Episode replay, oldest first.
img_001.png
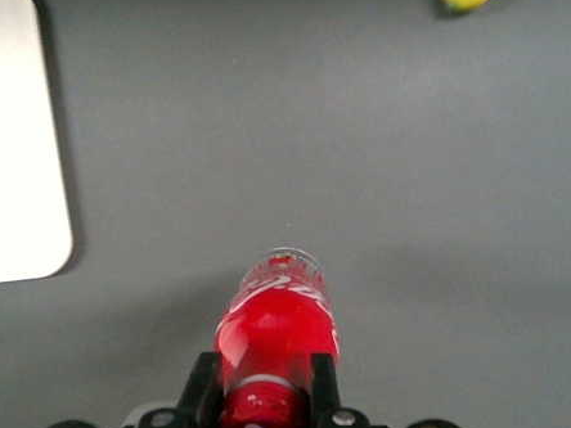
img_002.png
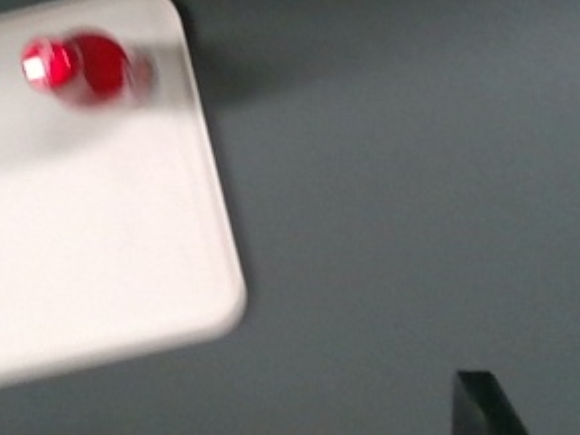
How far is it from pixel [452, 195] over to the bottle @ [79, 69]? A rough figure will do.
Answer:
Roughly 29 cm
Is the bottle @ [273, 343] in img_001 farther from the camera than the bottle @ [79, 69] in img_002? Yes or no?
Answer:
No
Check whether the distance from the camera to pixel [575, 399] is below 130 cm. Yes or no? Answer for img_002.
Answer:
Yes
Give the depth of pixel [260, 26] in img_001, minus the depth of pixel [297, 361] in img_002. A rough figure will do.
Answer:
-17 cm
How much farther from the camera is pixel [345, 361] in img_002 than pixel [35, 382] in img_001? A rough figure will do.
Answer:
14 cm
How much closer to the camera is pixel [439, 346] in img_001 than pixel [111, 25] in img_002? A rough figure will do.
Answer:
9 cm
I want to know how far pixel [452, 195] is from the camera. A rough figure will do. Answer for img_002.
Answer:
Roughly 59 cm
